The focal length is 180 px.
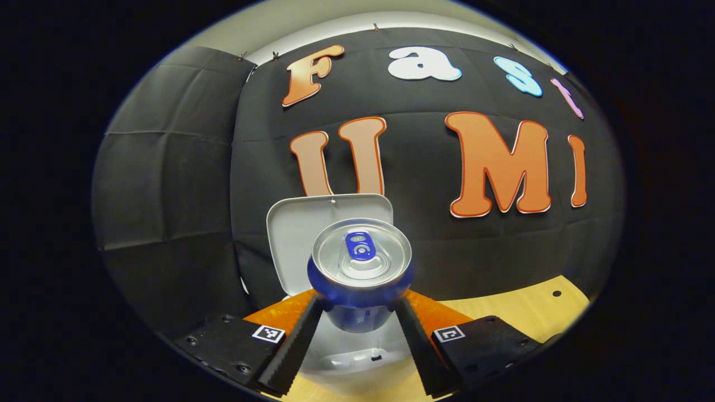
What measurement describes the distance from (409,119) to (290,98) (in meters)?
0.498

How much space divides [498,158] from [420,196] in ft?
0.862

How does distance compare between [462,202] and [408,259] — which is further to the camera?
[462,202]

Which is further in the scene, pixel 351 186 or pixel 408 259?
pixel 351 186

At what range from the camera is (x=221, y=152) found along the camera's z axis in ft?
2.106

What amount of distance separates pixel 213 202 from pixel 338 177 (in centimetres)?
59.5

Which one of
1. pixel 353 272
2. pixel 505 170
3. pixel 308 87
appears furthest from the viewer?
pixel 308 87

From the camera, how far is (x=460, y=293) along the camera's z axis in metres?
0.470

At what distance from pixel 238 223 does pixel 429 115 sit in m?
0.874

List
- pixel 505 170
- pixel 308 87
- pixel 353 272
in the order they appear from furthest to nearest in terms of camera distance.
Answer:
pixel 308 87 > pixel 505 170 > pixel 353 272

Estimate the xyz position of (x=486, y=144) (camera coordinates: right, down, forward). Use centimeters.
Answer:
(34.7, -18.0, 36.0)

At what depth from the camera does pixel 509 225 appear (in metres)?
0.380

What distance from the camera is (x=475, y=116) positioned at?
352mm

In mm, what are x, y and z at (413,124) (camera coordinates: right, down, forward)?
(150, -239, 415)

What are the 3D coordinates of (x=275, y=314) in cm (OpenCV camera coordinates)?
(-5.3, 8.2, 8.7)

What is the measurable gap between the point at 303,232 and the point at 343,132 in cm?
34.1

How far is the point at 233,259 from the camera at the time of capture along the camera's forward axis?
66.0 cm

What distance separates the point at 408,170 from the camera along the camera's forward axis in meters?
0.447

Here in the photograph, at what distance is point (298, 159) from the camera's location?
543mm

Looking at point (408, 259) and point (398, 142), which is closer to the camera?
point (408, 259)

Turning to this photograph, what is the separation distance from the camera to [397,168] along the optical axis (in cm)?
45.5

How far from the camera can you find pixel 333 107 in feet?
1.623

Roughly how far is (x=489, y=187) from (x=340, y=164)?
0.429 m
